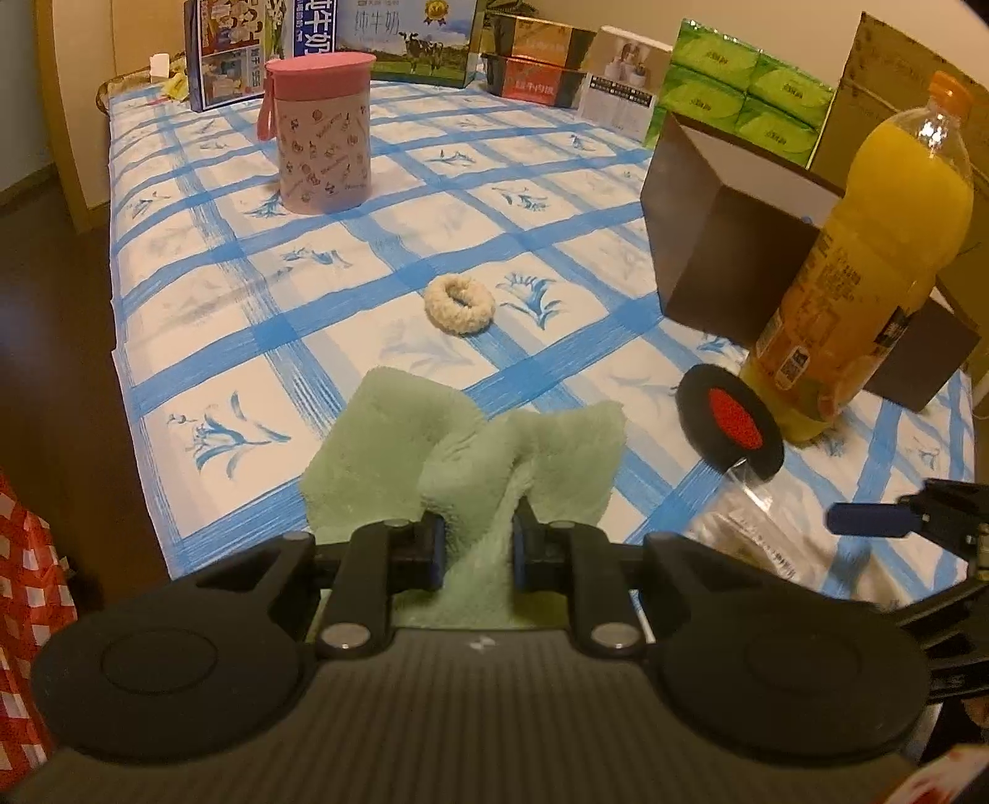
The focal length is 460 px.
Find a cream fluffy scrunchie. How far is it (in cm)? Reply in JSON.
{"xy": [459, 303], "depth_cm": 30.5}
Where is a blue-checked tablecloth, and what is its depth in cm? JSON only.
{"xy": [248, 297], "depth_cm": 28.4}
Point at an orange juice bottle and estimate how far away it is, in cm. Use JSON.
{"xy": [866, 260], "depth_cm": 18.6}
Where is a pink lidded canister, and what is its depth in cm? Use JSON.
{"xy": [322, 133], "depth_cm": 31.9}
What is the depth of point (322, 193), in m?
0.359
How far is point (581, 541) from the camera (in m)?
0.097
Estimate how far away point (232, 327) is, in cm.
26.5
